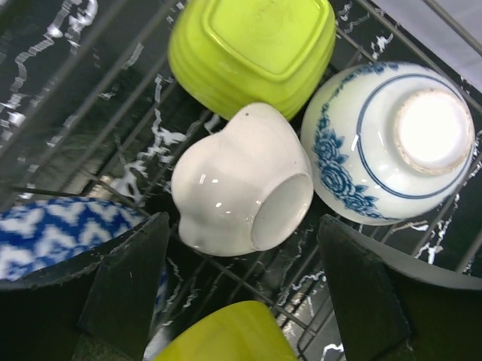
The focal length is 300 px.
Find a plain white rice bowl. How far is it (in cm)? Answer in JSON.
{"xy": [225, 177], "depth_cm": 14.7}
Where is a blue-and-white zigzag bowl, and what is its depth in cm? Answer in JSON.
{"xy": [53, 233], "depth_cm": 12.7}
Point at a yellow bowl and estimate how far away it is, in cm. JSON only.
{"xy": [233, 331], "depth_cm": 14.6}
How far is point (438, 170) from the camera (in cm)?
16.5
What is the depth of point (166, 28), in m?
0.222
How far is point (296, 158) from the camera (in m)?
0.155
